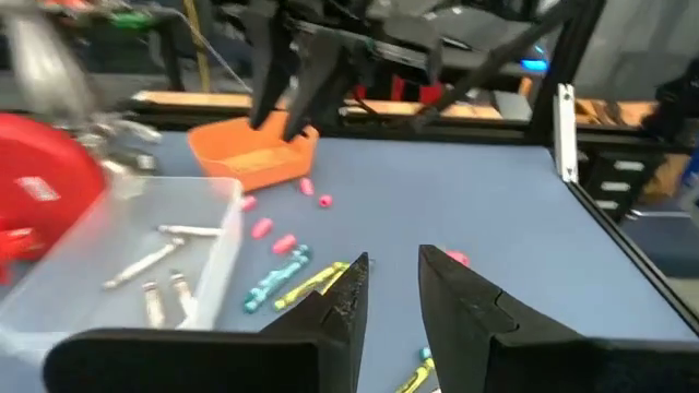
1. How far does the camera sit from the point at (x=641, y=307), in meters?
~0.344 m.
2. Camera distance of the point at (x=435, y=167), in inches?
~21.0 in.
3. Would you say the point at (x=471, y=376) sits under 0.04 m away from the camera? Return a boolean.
False
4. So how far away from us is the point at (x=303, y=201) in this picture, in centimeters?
~45.1 cm.
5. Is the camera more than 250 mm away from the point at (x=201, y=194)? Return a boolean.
True
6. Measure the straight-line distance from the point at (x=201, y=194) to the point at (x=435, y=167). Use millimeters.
~329 mm.
